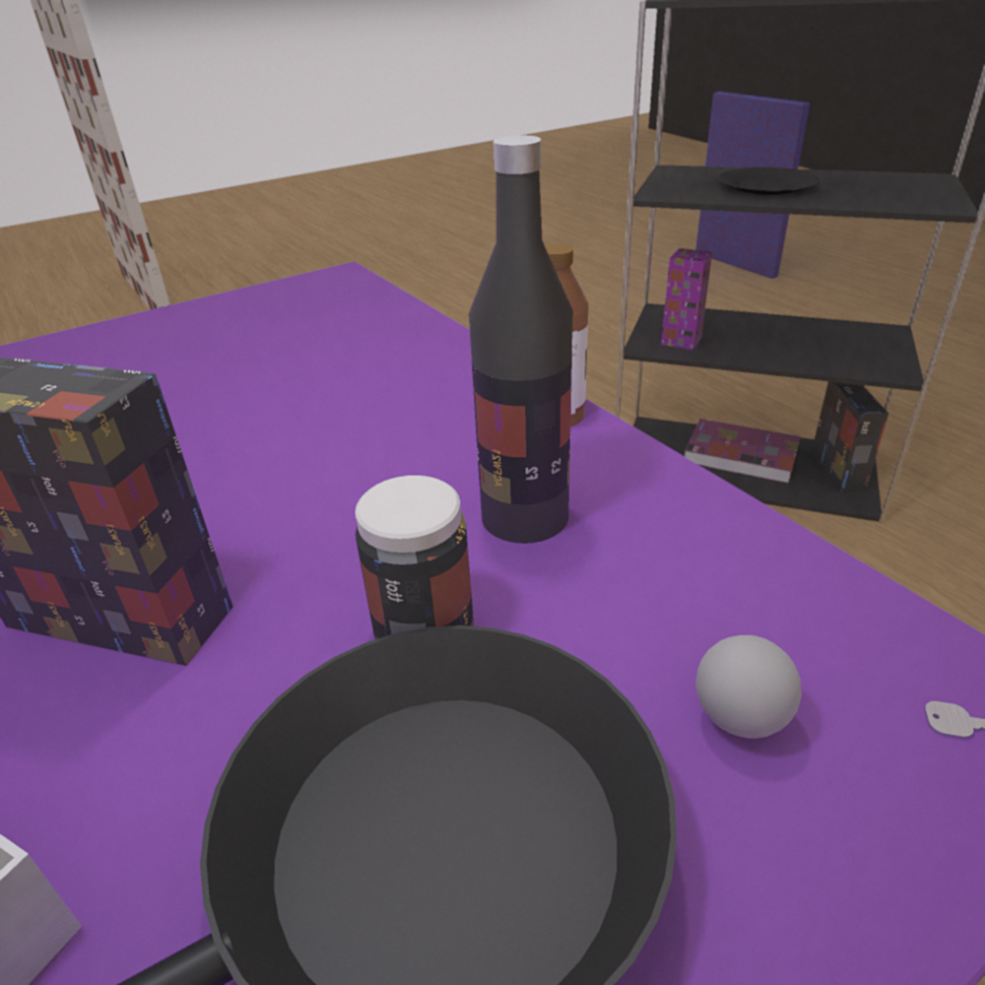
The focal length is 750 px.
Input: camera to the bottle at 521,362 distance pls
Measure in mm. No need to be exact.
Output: 529 mm.
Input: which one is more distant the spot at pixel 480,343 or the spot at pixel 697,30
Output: The spot at pixel 697,30.
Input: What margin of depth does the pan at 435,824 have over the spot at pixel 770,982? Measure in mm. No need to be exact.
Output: 67 mm.
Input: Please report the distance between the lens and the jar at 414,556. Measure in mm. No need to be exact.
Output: 465 mm.
